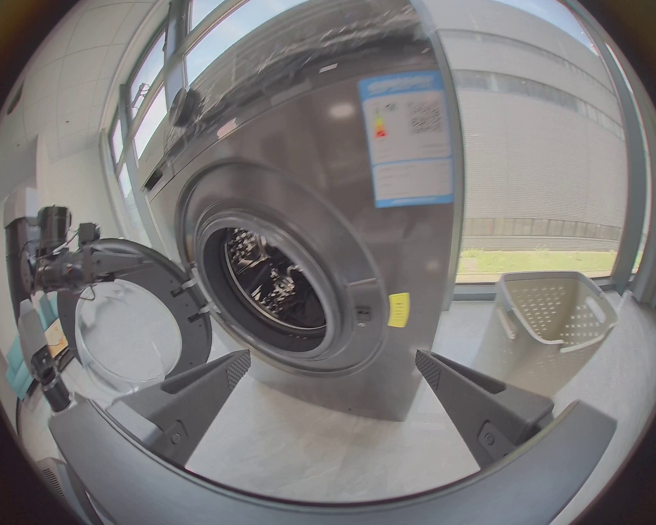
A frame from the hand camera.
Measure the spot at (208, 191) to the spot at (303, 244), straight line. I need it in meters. 0.160
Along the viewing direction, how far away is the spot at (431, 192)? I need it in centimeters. 12.5
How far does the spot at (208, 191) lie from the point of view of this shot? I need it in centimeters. 21.0
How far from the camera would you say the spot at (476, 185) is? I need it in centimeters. 54.2
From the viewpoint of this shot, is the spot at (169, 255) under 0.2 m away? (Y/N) N
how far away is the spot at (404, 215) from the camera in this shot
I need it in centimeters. 14.2
